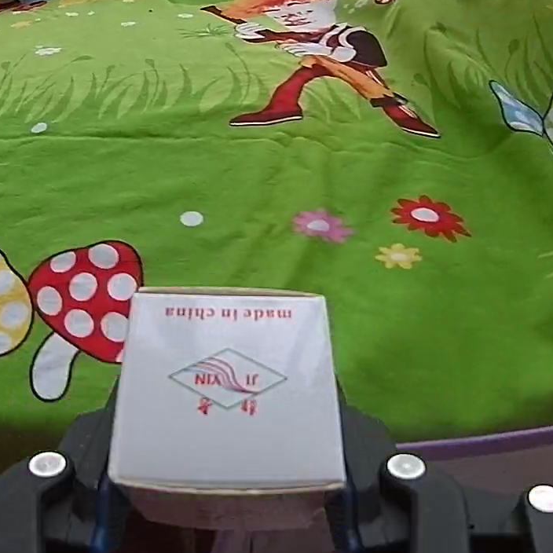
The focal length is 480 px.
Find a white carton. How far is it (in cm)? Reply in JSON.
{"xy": [228, 398], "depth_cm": 8.2}
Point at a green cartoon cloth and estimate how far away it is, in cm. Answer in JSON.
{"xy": [332, 86], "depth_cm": 29.3}
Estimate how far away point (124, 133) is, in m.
0.26
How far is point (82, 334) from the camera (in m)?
0.17
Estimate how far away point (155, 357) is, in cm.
8.7
